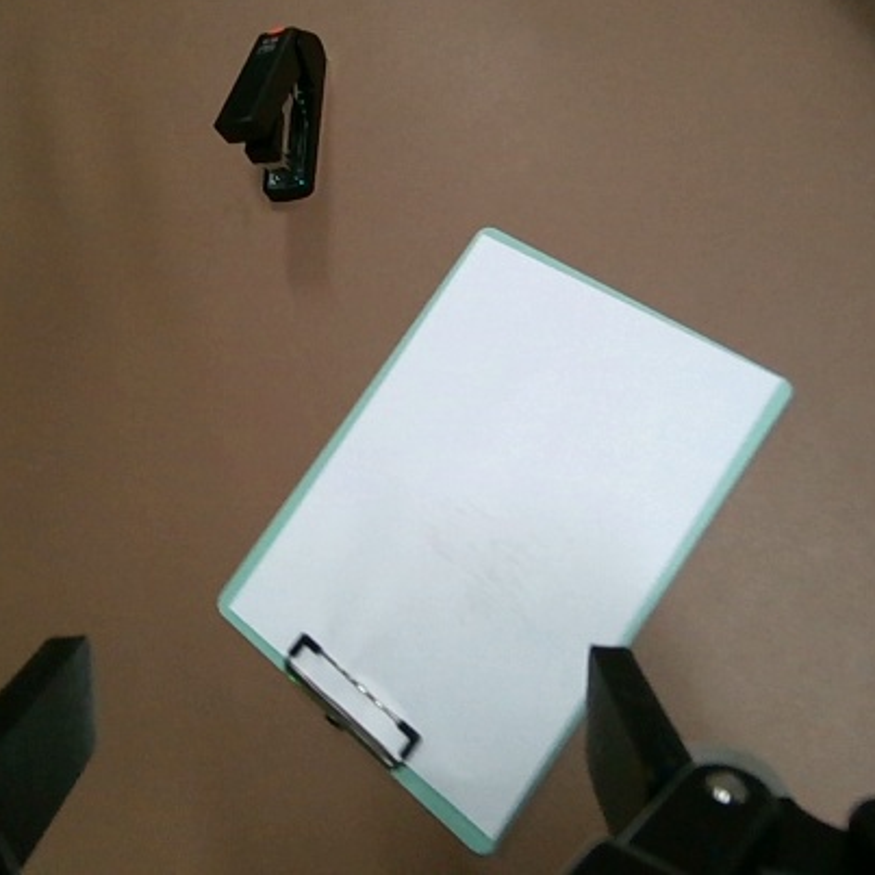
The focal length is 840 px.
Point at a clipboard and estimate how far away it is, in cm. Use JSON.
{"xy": [517, 528], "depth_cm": 49.5}
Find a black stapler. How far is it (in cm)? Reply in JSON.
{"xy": [279, 113], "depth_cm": 60.9}
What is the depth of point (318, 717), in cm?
49.9
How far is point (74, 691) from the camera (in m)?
0.143
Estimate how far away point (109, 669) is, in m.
0.556
